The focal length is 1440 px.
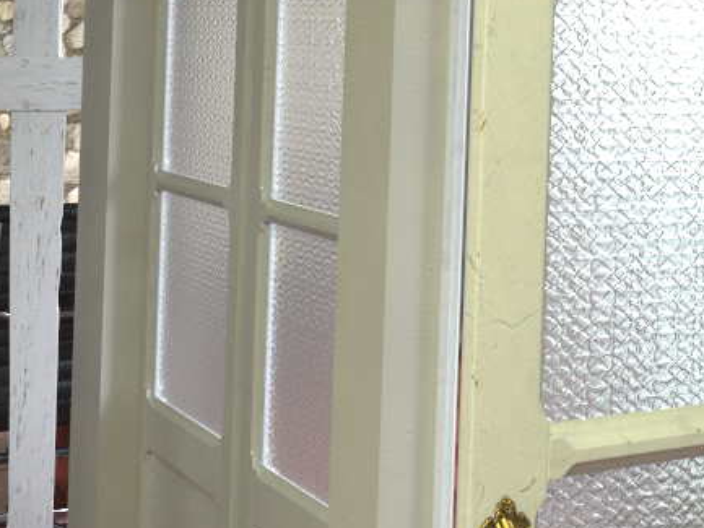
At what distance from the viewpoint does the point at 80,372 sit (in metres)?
3.06

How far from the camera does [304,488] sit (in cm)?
238

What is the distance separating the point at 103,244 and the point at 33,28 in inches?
23.5

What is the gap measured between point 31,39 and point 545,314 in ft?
7.73

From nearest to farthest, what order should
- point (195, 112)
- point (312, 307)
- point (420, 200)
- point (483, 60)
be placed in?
point (483, 60) < point (420, 200) < point (312, 307) < point (195, 112)

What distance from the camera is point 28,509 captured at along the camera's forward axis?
3374 mm

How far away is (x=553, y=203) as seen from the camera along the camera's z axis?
1.06 m

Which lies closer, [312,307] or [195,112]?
[312,307]

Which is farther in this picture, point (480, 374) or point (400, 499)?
point (400, 499)

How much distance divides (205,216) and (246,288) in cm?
24

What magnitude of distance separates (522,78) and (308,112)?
1331 millimetres

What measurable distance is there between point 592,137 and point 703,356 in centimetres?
21

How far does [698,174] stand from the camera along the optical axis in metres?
1.12

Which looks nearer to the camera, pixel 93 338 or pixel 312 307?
pixel 312 307

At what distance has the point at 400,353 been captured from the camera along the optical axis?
6.44 feet

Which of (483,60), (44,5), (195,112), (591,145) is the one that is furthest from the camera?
(44,5)

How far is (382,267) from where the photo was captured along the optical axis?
1.94 metres

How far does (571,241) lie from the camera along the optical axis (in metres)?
1.07

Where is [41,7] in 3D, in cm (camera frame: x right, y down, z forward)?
(-70, -57, 319)

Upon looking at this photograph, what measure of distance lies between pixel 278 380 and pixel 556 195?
144 centimetres

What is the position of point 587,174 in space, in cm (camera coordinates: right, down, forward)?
(18, -7, 107)

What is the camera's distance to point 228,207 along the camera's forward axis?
8.45ft

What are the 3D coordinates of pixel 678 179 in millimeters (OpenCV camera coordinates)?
(253, -65, 1112)
